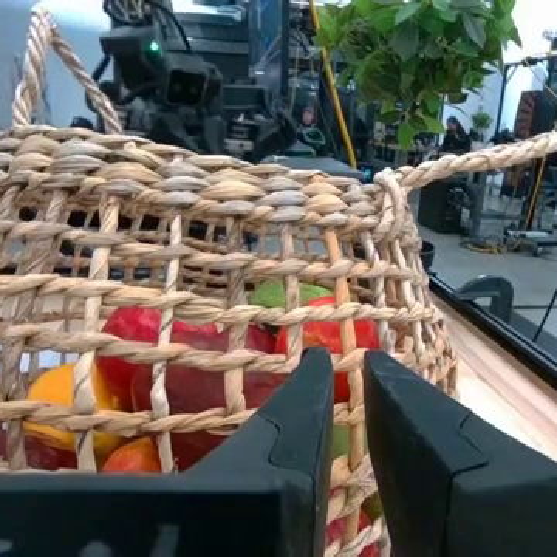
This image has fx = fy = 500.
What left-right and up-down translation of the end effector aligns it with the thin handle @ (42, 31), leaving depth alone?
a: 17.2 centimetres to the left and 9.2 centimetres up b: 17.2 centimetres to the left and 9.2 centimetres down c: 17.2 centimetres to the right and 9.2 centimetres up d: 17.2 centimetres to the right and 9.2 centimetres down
a: 17.2 centimetres to the left and 9.2 centimetres up

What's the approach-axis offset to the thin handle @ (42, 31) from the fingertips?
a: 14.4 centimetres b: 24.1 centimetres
b: 24.1 centimetres

